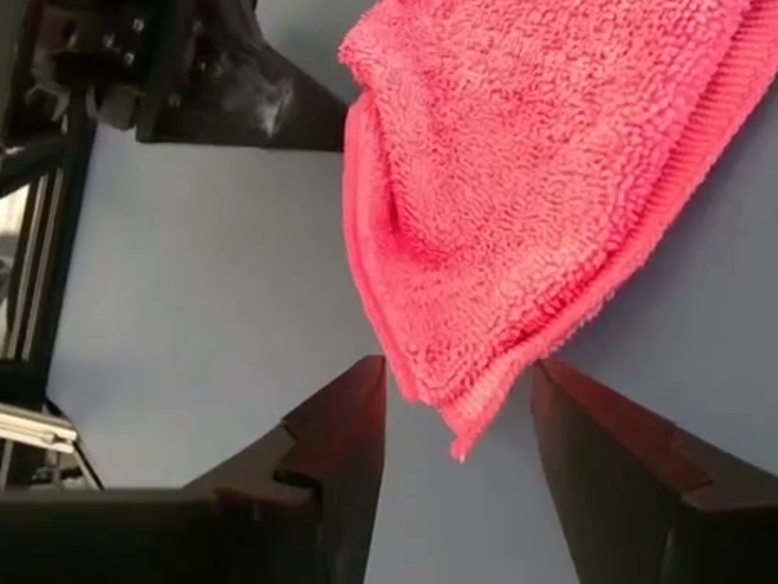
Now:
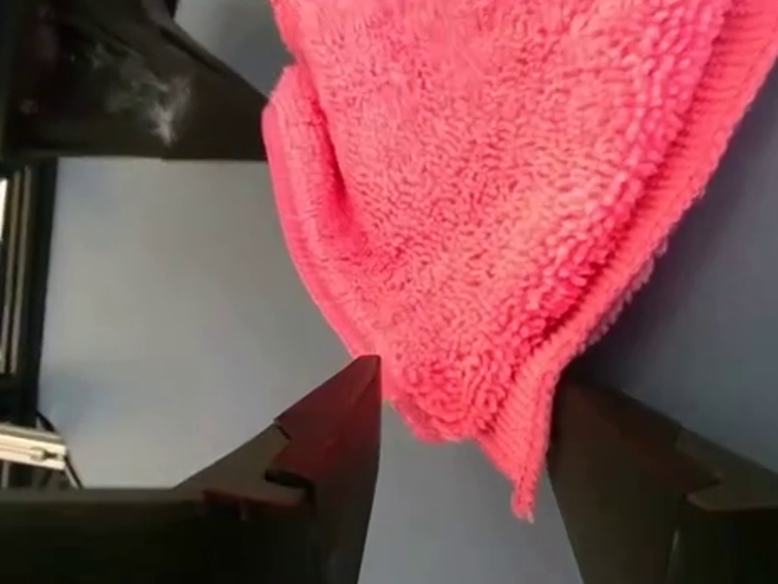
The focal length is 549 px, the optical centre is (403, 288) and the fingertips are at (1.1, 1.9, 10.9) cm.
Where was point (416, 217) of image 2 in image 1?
[442, 254]
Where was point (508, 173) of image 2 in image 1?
[518, 234]
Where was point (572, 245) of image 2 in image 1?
[550, 283]
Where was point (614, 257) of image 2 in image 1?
[577, 297]
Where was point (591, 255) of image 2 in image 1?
[561, 294]
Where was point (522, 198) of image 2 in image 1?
[525, 250]
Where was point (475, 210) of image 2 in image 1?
[488, 256]
